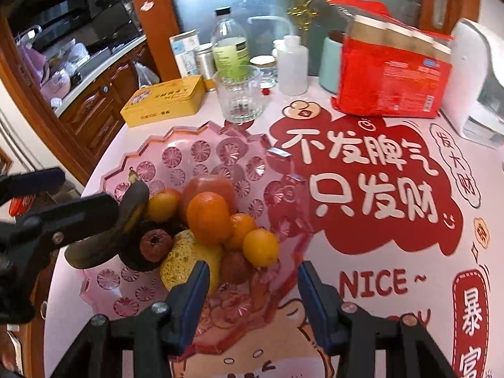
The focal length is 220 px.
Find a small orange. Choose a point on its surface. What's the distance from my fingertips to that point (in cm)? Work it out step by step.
Where the fingertips would meet: pixel (255, 269), depth ≈ 12.9 cm
Small orange: pixel (208, 217), depth ≈ 17.8 cm
Ahead = object depth - fingertip depth = 17.8 - 12.9 = 4.9 cm
Right of the fingertips ≈ -3.8 cm
Down from the fingertips ≈ -3.0 cm
Straight-line distance = √(ahead² + right² + down²) = √(4.9² + (-3.8)² + (-3.0)²) = 6.9 cm
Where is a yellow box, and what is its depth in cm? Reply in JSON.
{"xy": [177, 97], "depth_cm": 36.9}
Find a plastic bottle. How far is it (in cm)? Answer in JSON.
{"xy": [292, 56], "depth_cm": 33.2}
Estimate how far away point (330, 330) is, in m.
0.064
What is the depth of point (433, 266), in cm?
20.5
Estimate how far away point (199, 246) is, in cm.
18.9
